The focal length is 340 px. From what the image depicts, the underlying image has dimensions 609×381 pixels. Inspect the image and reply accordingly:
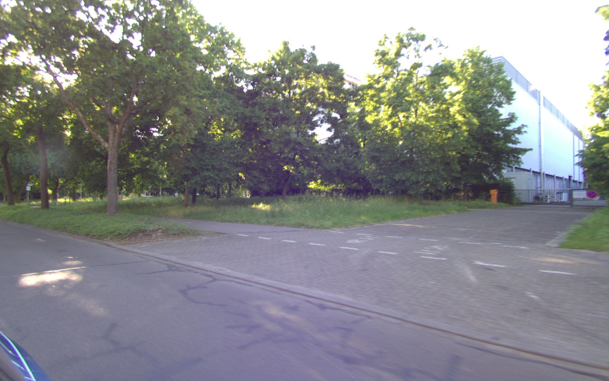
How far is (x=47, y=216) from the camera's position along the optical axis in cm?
1828

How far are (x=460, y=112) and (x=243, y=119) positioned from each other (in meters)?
13.7

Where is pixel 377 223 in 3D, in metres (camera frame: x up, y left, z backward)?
(-1.32, -2.96, -14.12)

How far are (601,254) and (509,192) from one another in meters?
23.7

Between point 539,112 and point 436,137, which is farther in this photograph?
point 539,112

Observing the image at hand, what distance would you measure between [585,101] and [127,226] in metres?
32.2

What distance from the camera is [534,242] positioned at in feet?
28.8

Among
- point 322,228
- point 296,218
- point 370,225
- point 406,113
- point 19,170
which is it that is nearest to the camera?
point 322,228

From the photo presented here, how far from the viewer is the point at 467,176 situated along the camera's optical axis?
85.9 feet

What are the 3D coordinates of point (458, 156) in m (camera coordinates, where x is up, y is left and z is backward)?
(2.14, -10.04, -22.73)

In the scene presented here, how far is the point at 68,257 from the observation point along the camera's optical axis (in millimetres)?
8341

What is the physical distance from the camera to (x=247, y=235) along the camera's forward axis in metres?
11.1

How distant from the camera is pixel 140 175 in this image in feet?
106

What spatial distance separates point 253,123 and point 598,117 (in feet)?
91.6

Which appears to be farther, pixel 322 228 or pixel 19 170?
pixel 19 170

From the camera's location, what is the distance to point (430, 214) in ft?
59.9

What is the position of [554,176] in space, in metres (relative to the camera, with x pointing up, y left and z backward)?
(2.09, -39.63, -55.80)

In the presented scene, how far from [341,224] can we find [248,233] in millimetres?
3548

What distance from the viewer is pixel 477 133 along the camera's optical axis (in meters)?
25.6

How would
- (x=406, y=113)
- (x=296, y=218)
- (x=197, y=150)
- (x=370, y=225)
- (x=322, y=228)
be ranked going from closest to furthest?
(x=322, y=228) → (x=370, y=225) → (x=296, y=218) → (x=197, y=150) → (x=406, y=113)

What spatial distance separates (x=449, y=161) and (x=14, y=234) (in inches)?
918

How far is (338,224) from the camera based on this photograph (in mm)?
12868

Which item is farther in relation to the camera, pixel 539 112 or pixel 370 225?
pixel 539 112
